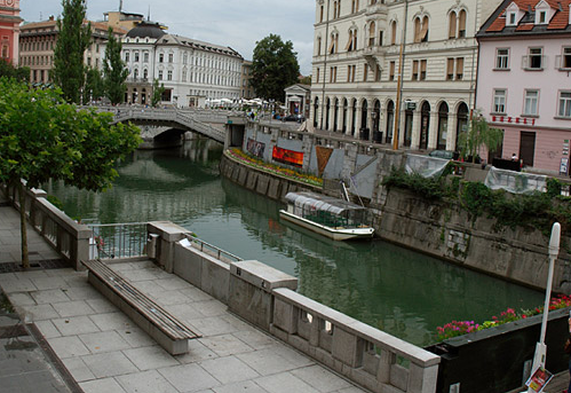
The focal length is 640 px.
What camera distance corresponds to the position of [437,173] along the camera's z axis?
1285 inches

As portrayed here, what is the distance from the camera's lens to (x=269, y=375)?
404 inches

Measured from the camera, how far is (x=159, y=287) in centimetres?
1492

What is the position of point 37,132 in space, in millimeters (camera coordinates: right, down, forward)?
(-5716, -1475, 14629)

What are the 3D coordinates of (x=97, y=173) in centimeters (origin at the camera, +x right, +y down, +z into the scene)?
(-483, -59, 1646)

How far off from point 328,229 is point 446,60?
59.4ft

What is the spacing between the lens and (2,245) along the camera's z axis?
18.6 meters

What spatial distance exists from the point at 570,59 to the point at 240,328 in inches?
1219

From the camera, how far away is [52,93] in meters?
16.3

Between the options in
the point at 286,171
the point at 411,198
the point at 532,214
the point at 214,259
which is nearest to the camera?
the point at 214,259

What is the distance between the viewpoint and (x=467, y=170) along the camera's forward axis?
102 feet

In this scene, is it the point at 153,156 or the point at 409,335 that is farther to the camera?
the point at 153,156

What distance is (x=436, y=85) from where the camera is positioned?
46.7 m

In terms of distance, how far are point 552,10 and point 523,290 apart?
18925 millimetres

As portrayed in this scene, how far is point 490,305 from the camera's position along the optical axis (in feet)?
82.9

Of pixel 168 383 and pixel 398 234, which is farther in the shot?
pixel 398 234

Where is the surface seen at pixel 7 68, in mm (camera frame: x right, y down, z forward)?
(-31265, -14396, 70942)

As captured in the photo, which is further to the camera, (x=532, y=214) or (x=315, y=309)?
(x=532, y=214)

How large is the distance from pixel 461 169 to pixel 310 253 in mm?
8599

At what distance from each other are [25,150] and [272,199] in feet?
113

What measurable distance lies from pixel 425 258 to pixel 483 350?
23016mm

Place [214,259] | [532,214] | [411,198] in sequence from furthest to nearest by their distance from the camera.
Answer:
1. [411,198]
2. [532,214]
3. [214,259]

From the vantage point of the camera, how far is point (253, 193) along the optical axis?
52.1m
